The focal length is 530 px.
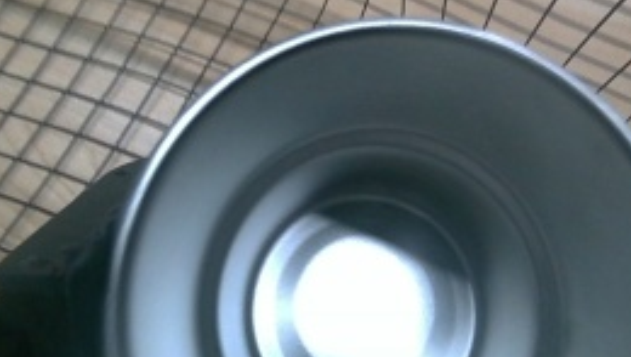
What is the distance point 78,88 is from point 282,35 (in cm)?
6.9

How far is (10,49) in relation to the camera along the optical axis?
186mm

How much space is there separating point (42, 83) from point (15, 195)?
38 millimetres

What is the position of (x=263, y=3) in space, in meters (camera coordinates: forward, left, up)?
(0.184, 0.018, 0.061)

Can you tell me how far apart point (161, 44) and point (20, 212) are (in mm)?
68

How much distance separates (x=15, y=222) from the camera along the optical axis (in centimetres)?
16.7

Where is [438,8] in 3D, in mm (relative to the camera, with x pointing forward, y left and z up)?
(180, -44, 60)

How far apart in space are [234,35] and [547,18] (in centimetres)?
11.0

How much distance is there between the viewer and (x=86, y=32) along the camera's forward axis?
0.186 metres

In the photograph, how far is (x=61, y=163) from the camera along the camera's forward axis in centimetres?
17.1

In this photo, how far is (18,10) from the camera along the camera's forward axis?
19.1 cm

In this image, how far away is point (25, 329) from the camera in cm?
6.5

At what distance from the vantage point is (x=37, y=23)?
0.188 m

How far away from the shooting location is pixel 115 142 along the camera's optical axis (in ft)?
0.564

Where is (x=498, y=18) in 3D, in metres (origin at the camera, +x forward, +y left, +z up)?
(0.179, -0.065, 0.057)

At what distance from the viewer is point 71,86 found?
0.180 meters

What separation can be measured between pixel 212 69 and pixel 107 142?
0.131 feet
